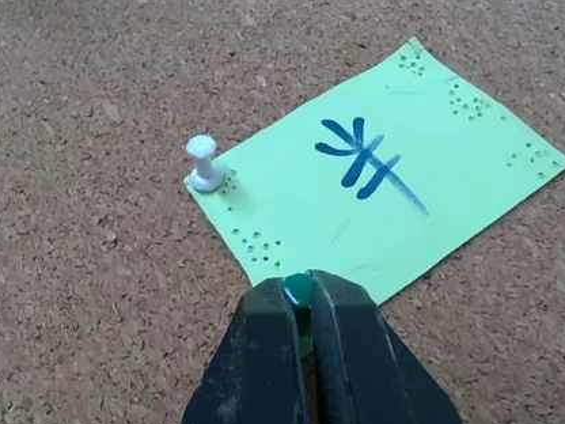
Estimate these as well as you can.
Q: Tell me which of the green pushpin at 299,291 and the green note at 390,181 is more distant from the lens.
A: The green note
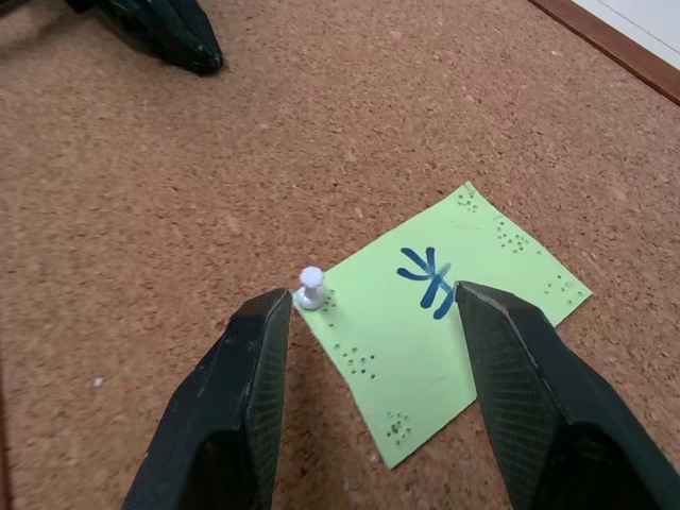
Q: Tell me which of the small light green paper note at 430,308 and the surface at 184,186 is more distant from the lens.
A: The surface at 184,186
